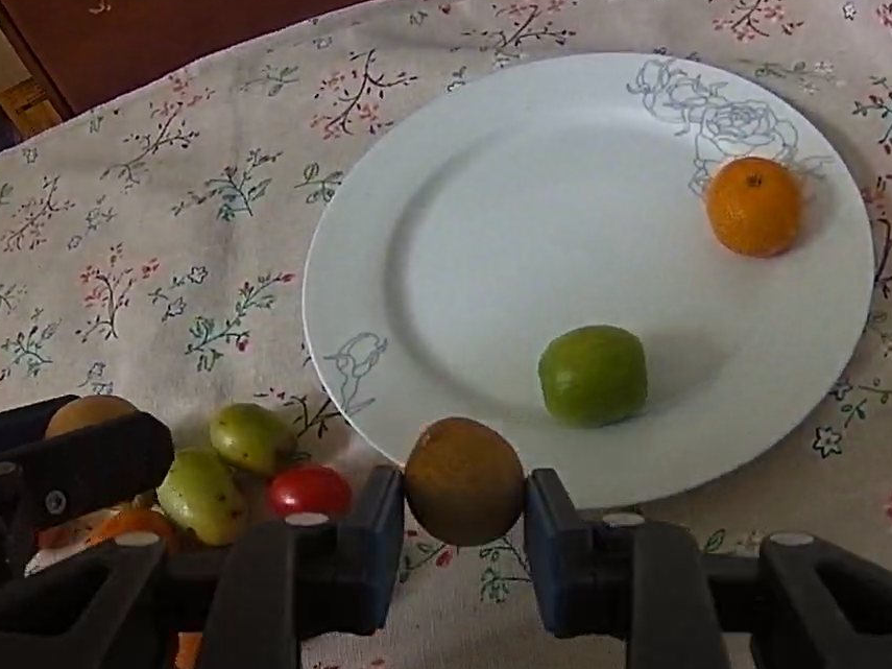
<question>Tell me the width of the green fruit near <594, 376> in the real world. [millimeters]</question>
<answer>32 mm</answer>
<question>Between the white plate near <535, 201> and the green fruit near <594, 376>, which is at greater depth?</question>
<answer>the white plate</answer>
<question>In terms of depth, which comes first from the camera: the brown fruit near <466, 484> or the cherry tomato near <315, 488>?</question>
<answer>the brown fruit</answer>
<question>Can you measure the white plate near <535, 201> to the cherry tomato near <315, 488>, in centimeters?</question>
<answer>13.8 cm</answer>
